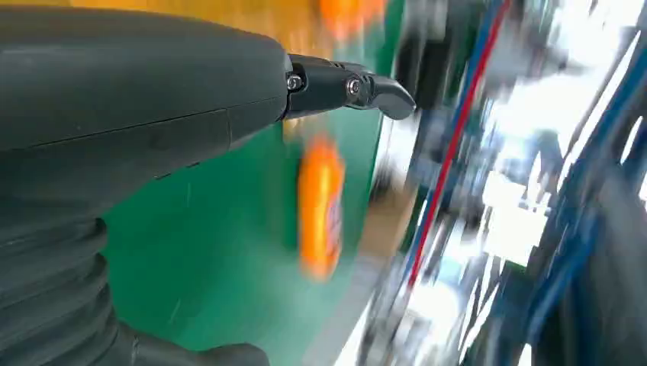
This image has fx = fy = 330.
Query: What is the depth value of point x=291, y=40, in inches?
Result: The depth is 15.6 inches.
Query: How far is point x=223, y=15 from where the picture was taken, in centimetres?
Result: Depth: 28.6 centimetres.
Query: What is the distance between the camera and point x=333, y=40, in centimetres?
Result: It's roughly 49.4 centimetres from the lens.
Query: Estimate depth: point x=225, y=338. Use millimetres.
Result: It's about 510 millimetres away.
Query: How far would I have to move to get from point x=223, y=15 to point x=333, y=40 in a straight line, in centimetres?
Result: Best guess: 24.2 centimetres.
